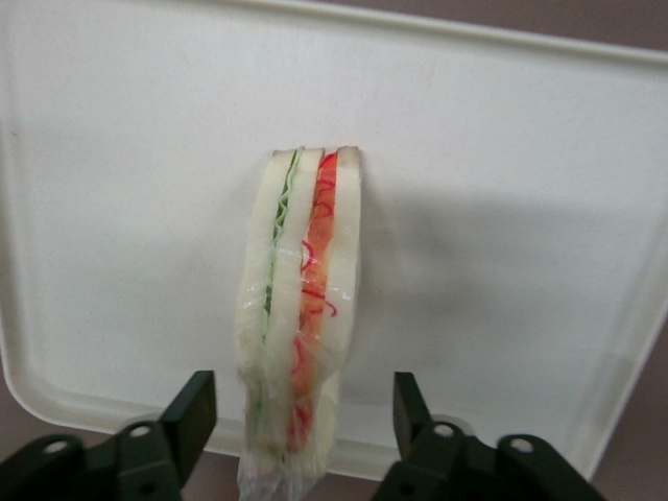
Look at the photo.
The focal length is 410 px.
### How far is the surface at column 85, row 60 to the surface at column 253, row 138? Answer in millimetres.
roughly 93 millimetres

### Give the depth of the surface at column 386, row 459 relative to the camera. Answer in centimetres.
roughly 27.0 centimetres

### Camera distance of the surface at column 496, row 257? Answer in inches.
roughly 8.7 inches

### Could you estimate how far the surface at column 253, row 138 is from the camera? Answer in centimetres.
roughly 21.1 centimetres

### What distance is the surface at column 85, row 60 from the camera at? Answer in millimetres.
roughly 205 millimetres

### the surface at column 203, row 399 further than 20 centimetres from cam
nope

